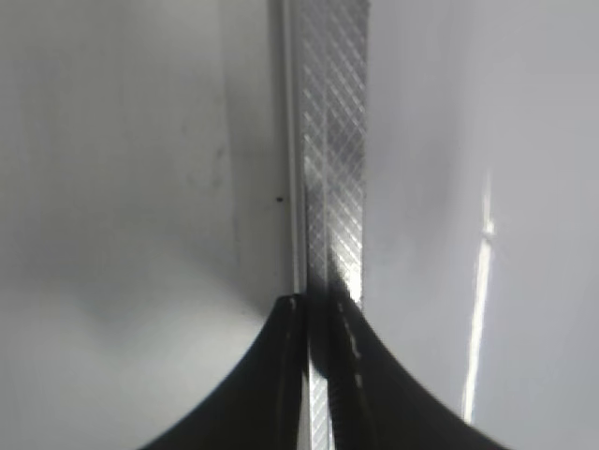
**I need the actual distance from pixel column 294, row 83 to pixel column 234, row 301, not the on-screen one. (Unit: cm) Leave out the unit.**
5.8

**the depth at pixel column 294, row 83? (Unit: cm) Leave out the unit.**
10.4

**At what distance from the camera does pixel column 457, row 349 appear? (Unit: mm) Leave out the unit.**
142

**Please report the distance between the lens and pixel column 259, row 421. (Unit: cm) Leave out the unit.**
6.8

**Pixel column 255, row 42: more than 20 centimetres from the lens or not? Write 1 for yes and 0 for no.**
0

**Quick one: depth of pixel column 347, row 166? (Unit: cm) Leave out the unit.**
10.6

